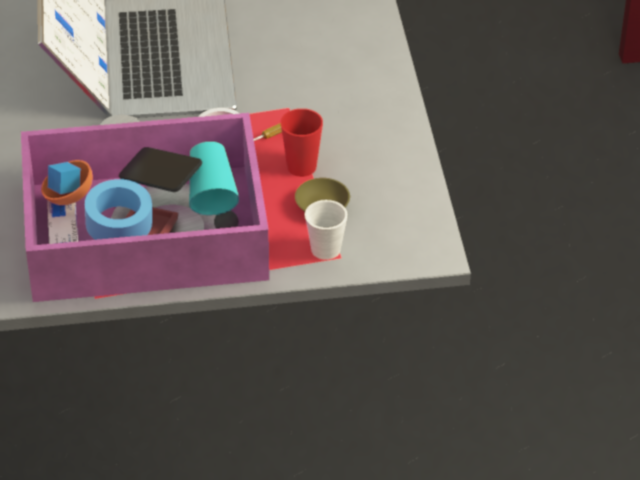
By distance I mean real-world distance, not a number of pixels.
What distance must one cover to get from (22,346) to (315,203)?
135.9 cm

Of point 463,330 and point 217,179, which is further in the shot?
point 463,330

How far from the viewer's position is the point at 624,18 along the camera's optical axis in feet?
17.303

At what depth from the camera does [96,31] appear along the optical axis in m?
3.861

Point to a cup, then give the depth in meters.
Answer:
[326, 228], 3.422 meters

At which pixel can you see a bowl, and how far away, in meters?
(321, 192), 3.599 meters

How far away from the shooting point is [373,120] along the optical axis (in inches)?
147.59

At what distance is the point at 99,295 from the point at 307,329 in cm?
128.3

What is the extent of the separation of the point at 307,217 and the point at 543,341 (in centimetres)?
131.8

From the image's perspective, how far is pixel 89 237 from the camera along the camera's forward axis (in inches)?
138.53

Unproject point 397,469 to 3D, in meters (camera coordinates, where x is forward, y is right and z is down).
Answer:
(4.357, 0.166, 0.492)

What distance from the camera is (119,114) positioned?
12.272 feet

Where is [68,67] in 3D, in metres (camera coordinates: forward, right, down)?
(3.660, -0.453, -0.311)

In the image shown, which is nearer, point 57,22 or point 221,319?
point 57,22

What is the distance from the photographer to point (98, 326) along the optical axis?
183.31 inches

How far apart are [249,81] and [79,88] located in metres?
0.319

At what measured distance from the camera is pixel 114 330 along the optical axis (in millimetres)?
4647

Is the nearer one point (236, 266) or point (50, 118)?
point (236, 266)

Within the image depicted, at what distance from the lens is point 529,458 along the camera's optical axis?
438.0cm
